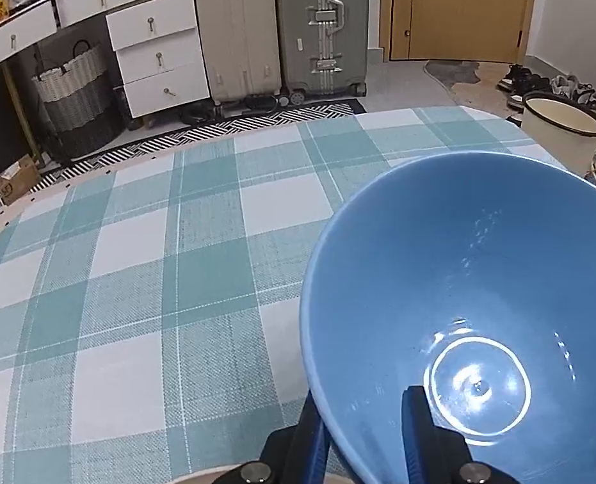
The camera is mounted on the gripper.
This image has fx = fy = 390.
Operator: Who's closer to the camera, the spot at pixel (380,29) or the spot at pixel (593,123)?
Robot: The spot at pixel (593,123) is nearer the lens.
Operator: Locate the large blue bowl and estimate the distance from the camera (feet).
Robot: (507,329), 0.6 ft
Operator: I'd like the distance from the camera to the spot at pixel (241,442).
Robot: It's 0.8 ft away.
